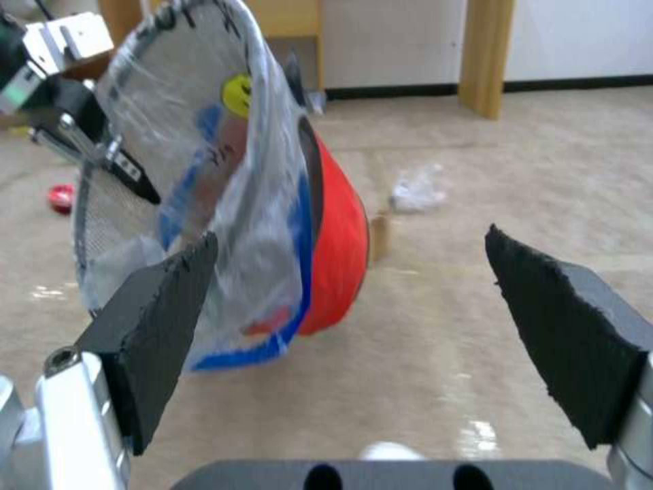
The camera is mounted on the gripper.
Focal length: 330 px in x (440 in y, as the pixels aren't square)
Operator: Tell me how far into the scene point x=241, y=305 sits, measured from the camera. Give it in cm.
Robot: 23.8
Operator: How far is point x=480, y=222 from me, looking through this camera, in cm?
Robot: 75.3
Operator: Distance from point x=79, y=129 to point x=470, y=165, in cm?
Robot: 100.5
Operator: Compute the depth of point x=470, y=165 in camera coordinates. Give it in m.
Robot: 1.036
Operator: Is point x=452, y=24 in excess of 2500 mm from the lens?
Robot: no
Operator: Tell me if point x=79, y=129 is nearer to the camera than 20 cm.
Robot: no
